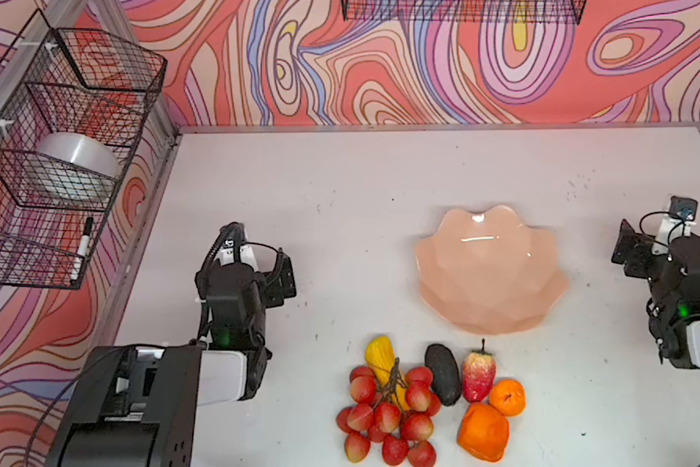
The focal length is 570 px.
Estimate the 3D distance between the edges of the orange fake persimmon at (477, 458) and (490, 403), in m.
0.072
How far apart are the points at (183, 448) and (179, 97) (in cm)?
89.6
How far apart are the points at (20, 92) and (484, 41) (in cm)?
76.8
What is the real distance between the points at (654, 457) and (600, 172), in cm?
54.1
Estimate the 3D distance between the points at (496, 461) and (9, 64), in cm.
86.0
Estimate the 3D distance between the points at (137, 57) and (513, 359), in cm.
74.3
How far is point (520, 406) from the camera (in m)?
0.842
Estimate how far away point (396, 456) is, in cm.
78.9
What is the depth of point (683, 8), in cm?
107.0
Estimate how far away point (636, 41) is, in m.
1.138
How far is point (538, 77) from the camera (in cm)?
119.7
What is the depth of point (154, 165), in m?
1.223
